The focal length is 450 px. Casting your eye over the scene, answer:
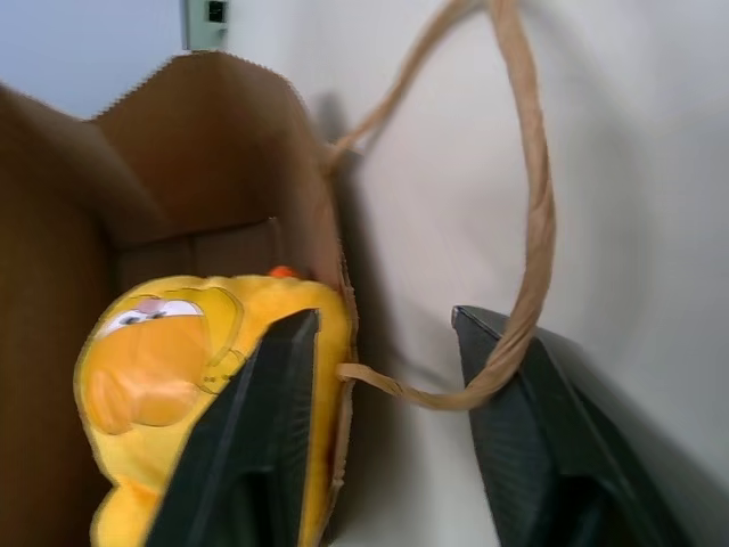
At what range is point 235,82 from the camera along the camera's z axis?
156 millimetres

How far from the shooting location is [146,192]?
21.6 cm

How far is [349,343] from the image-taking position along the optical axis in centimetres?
13.3

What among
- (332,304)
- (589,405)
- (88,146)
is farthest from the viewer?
(88,146)

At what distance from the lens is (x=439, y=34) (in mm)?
113

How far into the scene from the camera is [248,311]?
148 millimetres

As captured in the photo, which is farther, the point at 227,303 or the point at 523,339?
the point at 227,303

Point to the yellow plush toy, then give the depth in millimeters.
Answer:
(188, 376), 142 millimeters

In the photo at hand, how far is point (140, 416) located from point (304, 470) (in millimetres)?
88

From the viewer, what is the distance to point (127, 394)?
0.471 feet

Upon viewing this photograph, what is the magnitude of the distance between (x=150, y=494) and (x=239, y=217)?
0.132m

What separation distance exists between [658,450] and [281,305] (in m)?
0.099

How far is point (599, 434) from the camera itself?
6.1cm

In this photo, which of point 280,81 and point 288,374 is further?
point 280,81

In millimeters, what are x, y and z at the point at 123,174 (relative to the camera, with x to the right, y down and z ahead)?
(-112, -47, 215)

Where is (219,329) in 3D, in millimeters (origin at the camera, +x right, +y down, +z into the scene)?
(-45, 19, 146)

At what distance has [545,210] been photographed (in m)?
0.063

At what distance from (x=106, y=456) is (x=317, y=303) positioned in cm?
9.0
